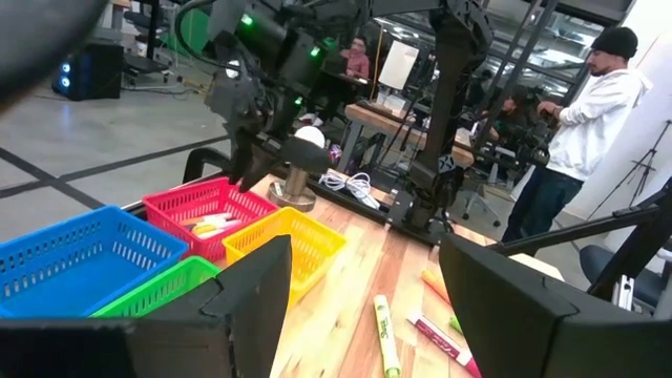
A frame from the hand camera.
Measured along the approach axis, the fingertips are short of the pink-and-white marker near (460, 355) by 9 in.
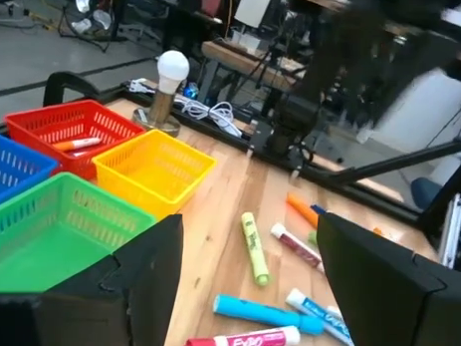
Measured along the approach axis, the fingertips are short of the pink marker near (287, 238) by 12 in.
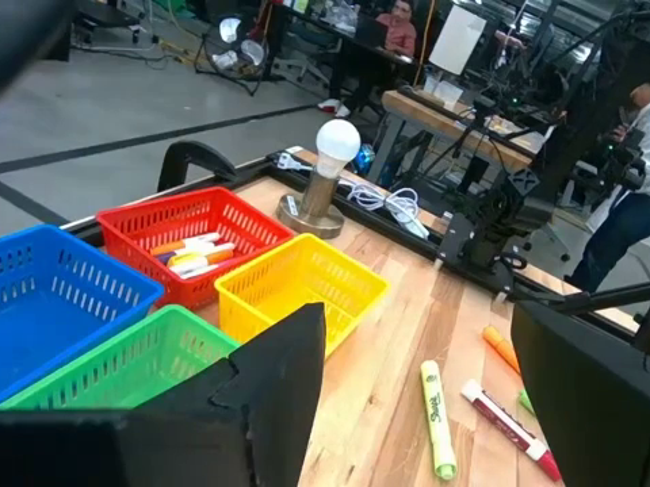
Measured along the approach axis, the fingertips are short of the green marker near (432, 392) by 10 in.
